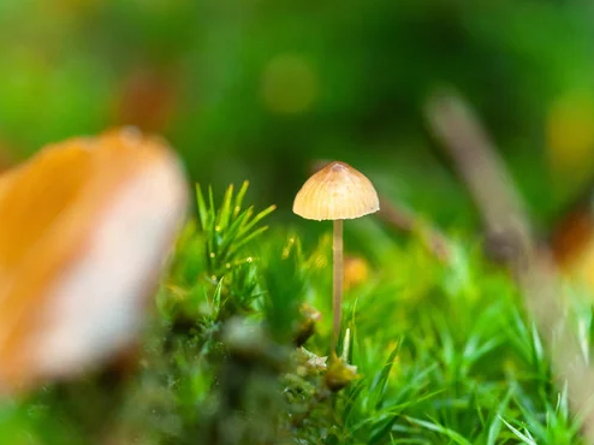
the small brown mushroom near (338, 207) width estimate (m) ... 0.02
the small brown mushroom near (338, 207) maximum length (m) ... 0.04
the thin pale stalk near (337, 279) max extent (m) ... 0.03
